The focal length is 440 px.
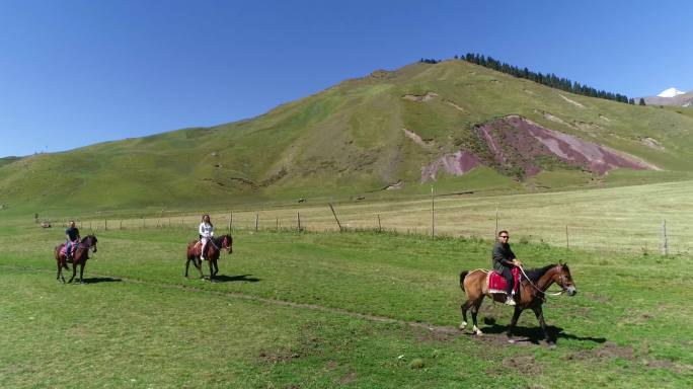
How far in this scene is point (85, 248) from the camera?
24.4 meters

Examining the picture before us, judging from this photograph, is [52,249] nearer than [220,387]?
No

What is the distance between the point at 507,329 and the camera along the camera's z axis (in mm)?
16031

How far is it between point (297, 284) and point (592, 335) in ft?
47.2

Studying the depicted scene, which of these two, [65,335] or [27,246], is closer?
[65,335]

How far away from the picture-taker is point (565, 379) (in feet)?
37.8

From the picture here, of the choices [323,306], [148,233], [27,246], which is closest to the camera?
[323,306]

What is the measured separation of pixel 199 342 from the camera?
14539 millimetres

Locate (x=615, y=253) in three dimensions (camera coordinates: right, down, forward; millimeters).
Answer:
(19473, 4291, 31766)

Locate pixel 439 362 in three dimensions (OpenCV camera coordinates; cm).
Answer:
(272, 492, 1288)

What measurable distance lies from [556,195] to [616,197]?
11.2 meters

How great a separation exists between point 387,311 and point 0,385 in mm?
12874

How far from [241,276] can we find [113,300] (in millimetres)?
7749

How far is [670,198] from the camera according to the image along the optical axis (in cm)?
6262

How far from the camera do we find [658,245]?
34.9 m

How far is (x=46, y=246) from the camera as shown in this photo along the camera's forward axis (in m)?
41.6

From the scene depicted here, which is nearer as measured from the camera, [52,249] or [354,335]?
[354,335]

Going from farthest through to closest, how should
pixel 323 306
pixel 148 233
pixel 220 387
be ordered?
pixel 148 233, pixel 323 306, pixel 220 387

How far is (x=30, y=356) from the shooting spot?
13242 millimetres

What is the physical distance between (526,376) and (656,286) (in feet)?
51.4

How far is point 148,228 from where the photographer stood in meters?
57.1

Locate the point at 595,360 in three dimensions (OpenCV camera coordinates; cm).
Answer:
(728, 485, 1284)

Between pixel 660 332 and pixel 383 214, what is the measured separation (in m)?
53.9
